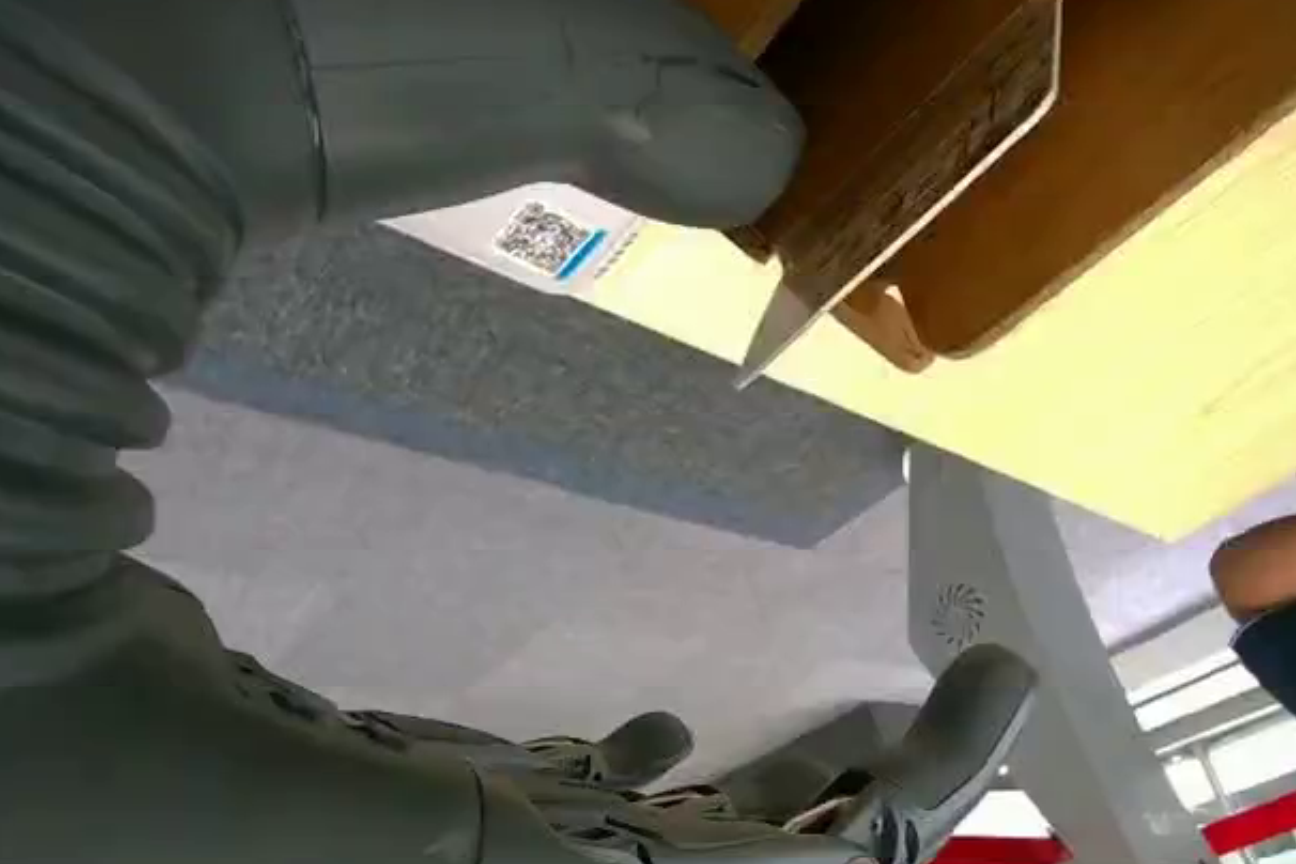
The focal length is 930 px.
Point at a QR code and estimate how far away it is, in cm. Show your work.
Location: (546, 236)
Endpoints: (509, 221), (576, 255)
Span in pixels = sqrt((576 - 509)^2 + (255 - 221)^2) = 75 px
Actual span: about 2.0 cm
Distance from the camera = focal length * actual span / span in pixels = 930 * 2.0 / 75 = 24.8 cm
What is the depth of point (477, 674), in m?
2.417
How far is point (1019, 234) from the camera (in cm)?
15.8
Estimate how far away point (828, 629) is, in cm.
266.9
